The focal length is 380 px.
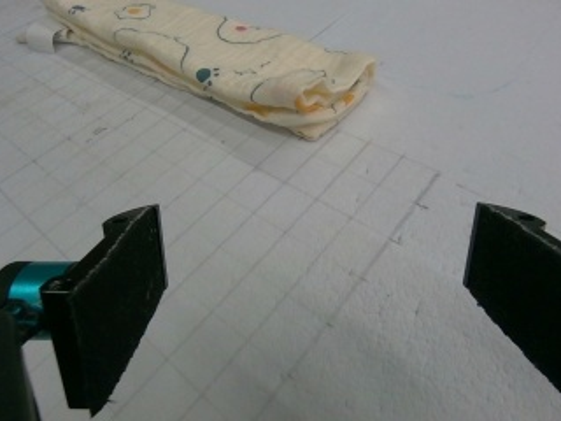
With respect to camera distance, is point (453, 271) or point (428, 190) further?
point (428, 190)

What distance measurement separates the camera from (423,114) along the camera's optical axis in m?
0.212

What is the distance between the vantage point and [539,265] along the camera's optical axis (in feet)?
0.252

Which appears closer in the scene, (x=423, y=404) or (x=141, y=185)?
(x=423, y=404)

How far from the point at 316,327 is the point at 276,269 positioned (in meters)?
0.030

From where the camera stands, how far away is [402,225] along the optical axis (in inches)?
6.57

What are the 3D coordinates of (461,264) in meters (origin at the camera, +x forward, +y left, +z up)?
(0.152, -0.072, -0.021)

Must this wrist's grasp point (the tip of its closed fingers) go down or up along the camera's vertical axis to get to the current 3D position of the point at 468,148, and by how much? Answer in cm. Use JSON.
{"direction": "up", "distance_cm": 3.8}

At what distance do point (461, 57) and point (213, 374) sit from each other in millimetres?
237

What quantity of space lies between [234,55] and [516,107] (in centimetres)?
16.6

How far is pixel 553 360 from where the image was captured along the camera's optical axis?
74 mm

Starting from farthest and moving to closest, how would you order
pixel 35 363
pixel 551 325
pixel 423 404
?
pixel 35 363, pixel 423 404, pixel 551 325

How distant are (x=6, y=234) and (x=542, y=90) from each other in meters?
0.298

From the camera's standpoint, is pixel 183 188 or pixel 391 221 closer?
pixel 391 221

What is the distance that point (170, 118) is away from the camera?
0.234 metres

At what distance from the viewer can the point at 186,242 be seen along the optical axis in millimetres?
173

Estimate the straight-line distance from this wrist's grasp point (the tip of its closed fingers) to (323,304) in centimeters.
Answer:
4.7

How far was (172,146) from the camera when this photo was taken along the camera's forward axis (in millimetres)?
217

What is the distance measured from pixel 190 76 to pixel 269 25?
106 mm

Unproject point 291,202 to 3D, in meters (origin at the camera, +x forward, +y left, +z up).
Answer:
(0.181, -0.005, 0.004)

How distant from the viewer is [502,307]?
3.48 inches

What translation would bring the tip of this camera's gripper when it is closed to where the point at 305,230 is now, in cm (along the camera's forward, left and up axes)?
(5.8, -0.4, -0.3)

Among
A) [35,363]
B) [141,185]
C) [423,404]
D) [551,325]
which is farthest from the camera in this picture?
[141,185]

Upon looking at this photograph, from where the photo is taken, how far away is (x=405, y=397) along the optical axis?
0.124 metres

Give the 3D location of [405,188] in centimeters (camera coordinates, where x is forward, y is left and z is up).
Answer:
(18.0, -5.9, 1.0)

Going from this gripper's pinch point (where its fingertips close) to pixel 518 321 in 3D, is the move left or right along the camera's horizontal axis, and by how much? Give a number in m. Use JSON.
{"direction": "right", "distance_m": 0.045}

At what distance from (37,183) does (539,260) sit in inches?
9.11
